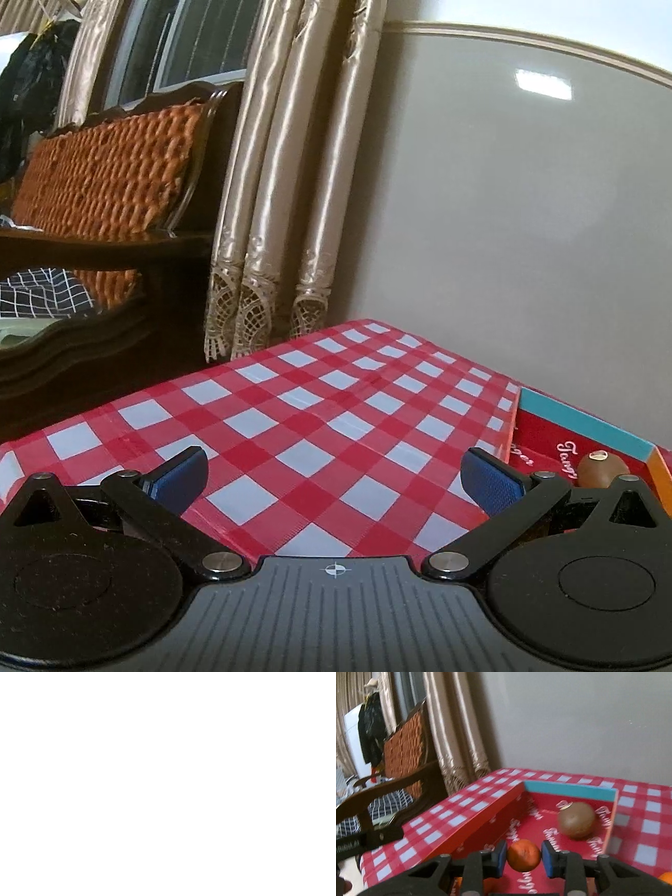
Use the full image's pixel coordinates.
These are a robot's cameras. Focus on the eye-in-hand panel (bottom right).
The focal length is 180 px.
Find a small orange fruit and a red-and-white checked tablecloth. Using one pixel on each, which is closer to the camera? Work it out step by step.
Small orange fruit: pixel (524, 855), depth ≈ 11.8 cm
Red-and-white checked tablecloth: pixel (656, 806), depth ≈ 25.5 cm
Comparison: 11.8 < 25.5
Answer: small orange fruit
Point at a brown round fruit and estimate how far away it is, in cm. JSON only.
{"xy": [576, 820], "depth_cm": 22.0}
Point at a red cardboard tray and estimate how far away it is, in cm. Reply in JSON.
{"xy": [480, 821], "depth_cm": 23.8}
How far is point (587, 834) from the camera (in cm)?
22.3
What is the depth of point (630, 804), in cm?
28.1
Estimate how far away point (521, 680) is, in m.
0.447
